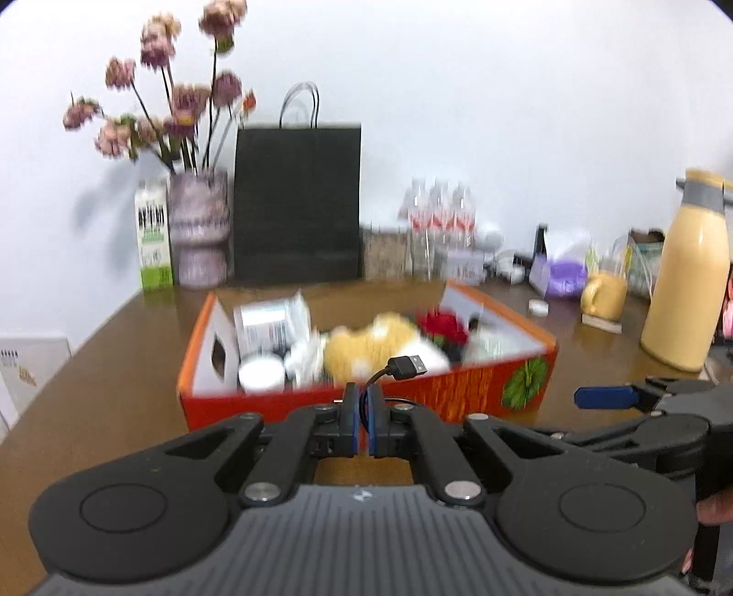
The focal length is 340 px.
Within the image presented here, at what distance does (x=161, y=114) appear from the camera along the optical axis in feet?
1.985

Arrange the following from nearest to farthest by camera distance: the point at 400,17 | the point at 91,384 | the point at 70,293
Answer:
1. the point at 91,384
2. the point at 400,17
3. the point at 70,293

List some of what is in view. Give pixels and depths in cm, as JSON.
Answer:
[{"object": "milk carton", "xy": [154, 238], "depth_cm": 61.5}, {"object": "white jar", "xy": [260, 373], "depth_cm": 28.5}, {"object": "black paper bag", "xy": [297, 201], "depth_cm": 65.0}, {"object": "red flower", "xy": [443, 325], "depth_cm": 33.9}, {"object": "orange-red cardboard box", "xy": [458, 389], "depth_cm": 26.3}, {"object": "yellow plush toy", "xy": [371, 348], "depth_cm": 32.8}]

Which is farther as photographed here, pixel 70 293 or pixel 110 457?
pixel 70 293

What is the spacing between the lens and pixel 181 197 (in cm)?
58.4

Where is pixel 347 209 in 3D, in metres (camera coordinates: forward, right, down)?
(0.672, -0.034, -0.197)

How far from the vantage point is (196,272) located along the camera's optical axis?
65.1 cm

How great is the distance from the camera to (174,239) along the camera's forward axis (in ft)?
2.023

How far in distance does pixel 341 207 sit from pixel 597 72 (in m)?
1.049

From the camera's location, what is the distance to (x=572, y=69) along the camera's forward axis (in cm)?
74.7

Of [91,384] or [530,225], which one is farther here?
[530,225]

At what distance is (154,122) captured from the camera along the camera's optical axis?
52.9cm

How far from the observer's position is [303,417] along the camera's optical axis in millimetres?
98

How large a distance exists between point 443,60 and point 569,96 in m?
0.450

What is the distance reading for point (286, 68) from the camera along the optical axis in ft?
2.088

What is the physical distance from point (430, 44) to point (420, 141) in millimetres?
281

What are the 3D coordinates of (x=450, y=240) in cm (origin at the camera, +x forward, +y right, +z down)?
(79.6, 20.7, -16.2)

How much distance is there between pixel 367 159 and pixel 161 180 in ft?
1.554
